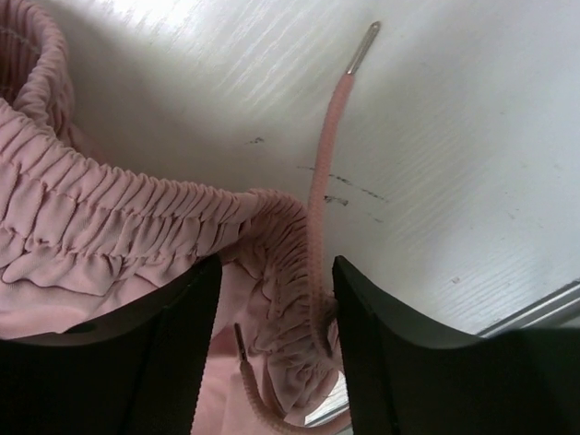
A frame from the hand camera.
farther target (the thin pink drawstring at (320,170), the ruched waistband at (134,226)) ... the thin pink drawstring
